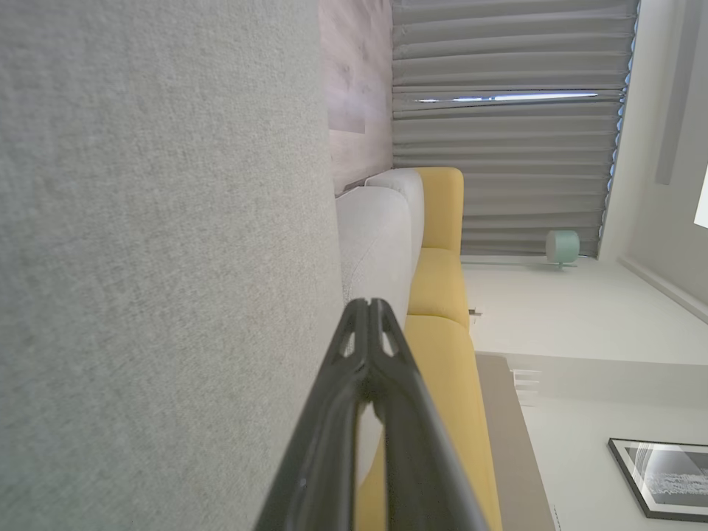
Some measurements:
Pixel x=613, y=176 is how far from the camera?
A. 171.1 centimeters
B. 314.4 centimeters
B.
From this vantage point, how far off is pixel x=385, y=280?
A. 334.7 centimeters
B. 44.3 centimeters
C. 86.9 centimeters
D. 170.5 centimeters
C.
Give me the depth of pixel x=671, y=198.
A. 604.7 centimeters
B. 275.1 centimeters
B.
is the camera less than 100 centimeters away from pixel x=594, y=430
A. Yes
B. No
B.
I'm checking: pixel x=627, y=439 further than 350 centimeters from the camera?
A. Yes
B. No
B.
